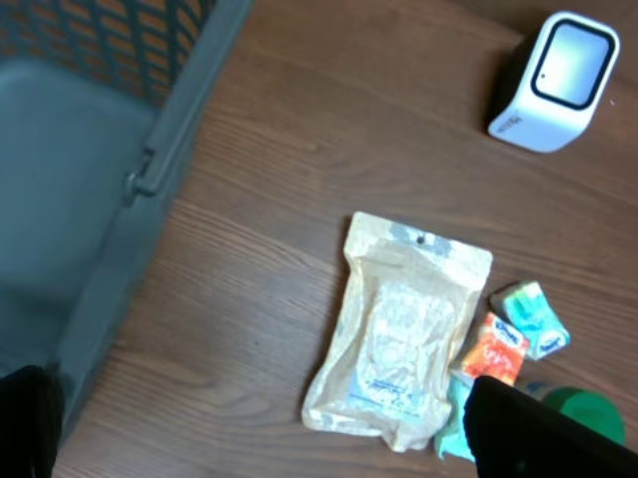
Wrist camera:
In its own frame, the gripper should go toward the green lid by thirty centimetres to the right and twenty-four centimetres down.
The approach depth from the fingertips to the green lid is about twenty-two centimetres.
